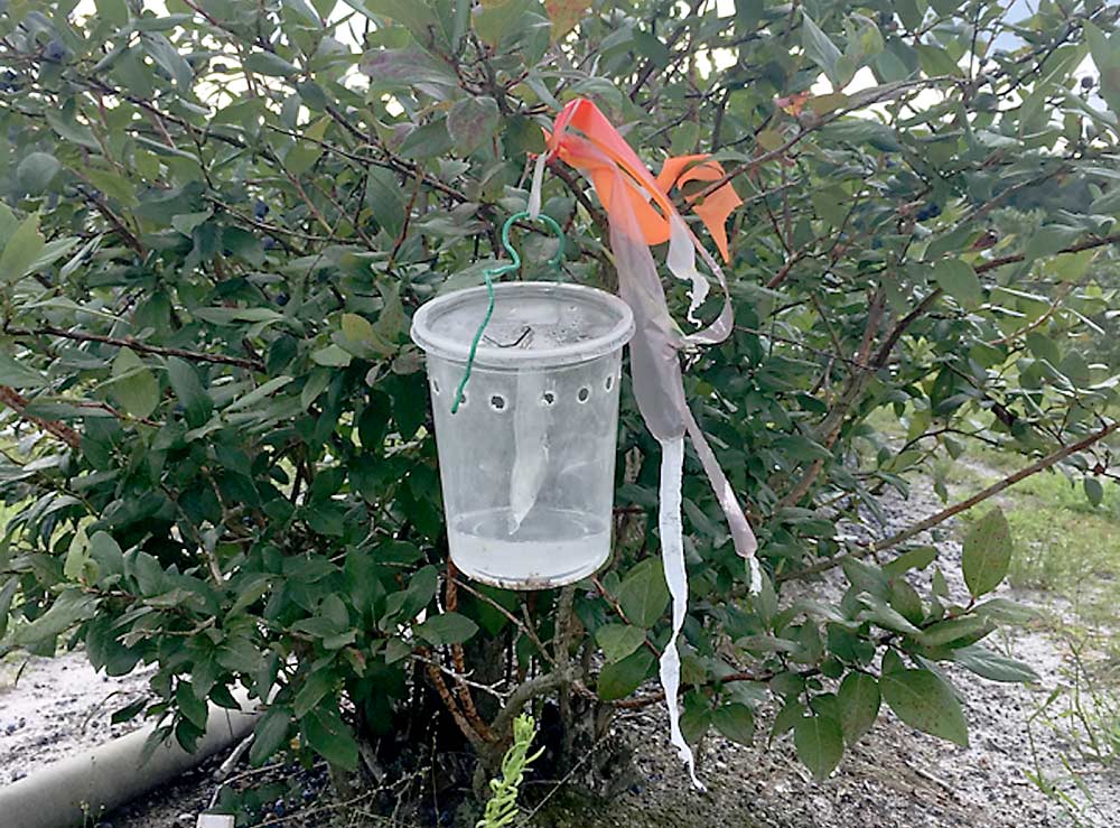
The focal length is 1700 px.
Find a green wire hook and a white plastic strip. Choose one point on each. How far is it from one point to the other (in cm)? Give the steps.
Green wire hook: pixel (490, 288), depth ≈ 86.9 cm
White plastic strip: pixel (674, 587), depth ≈ 87.5 cm
Offset in the image plane ≈ 18.0 cm
Depth offset = 87.5 - 86.9 = 0.6 cm
Total distance = sqrt(offset in the image plane^2 + depth offset^2) = sqrt(18.0^2 + 0.6^2) = 18.0 cm
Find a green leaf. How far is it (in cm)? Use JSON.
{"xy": [406, 68], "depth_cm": 85.5}
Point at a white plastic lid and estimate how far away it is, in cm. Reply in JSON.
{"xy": [524, 324], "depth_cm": 95.2}
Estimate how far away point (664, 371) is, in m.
0.905
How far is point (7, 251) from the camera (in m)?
0.937
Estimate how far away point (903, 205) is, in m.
1.173
